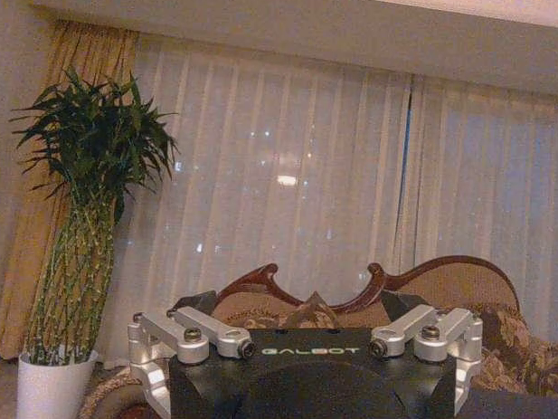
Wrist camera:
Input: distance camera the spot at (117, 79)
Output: I'd estimate 2.49 m.
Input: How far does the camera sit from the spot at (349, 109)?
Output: Around 2.66 m.
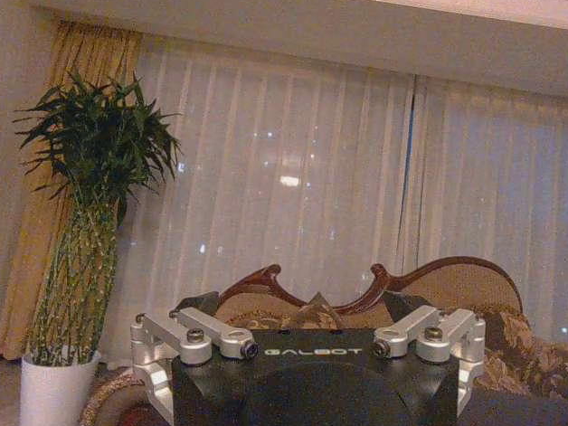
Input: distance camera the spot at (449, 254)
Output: I'd estimate 2.54 m.
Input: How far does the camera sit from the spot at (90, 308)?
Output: Around 1.80 m.
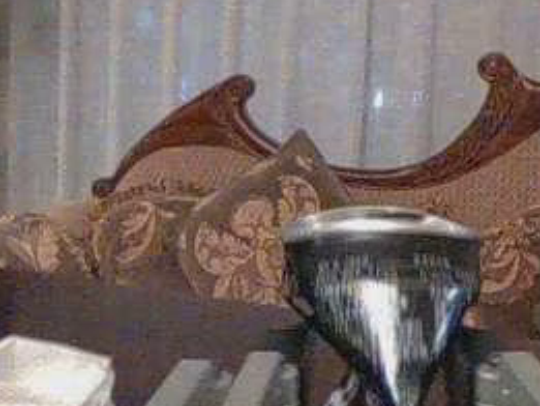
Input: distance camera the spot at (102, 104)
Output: I'd estimate 2.64 m.
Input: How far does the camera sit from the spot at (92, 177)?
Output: Around 2.69 m.
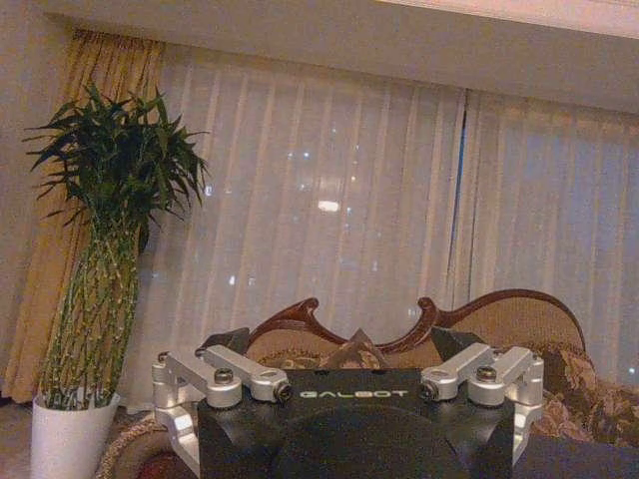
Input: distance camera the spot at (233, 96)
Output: I'd estimate 2.64 m.
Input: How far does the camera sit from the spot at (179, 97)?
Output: Around 2.63 m.
